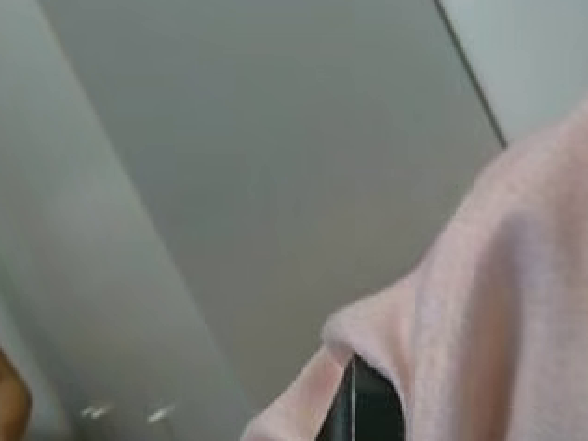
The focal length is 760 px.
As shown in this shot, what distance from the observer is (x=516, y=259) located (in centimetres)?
6.7

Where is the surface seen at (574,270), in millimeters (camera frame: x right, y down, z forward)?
(25, 4, 64)

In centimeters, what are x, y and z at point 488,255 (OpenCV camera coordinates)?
(1.8, 0.3, 6.8)

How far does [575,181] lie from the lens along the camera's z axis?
0.067 metres

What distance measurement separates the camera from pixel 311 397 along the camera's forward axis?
132mm

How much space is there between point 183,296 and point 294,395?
2.234 feet

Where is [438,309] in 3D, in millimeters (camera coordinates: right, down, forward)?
(14, 8, 71)

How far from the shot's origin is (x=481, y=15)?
34.30 inches

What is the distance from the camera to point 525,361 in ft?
0.215

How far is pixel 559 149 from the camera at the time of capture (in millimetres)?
70

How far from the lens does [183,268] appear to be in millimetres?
788

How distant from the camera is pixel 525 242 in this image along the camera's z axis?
6.7cm

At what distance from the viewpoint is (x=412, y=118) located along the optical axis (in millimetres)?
890
